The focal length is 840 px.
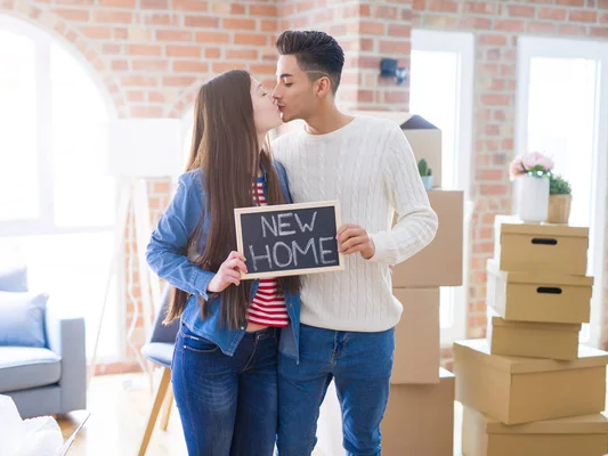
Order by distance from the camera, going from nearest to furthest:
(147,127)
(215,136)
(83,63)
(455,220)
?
(215,136), (455,220), (147,127), (83,63)

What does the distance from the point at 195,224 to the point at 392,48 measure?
231 cm

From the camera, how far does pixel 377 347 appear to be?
2.11 m

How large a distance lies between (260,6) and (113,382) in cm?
240

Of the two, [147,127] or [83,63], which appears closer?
[147,127]

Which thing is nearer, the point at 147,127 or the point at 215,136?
the point at 215,136

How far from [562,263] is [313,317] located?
1.66m

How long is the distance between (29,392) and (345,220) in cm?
247

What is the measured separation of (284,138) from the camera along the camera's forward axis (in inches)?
89.3

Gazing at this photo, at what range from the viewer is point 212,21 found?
16.2 feet

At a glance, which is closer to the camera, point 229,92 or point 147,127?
point 229,92

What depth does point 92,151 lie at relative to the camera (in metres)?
4.11

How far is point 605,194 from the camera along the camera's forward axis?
565 cm

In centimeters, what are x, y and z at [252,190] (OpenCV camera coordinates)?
(-13, -9, 207)

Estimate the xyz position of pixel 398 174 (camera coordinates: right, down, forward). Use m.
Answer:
(0.24, -0.13, 2.12)

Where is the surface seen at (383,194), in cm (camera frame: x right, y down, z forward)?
(21, -9, 216)

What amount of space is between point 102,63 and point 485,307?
9.16 ft

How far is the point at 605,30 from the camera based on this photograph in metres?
5.48

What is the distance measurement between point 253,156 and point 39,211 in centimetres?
305

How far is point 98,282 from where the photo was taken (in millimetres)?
4977

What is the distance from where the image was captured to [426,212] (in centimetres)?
213

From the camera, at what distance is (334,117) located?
216cm

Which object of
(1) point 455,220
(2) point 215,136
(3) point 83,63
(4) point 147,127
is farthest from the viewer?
(3) point 83,63
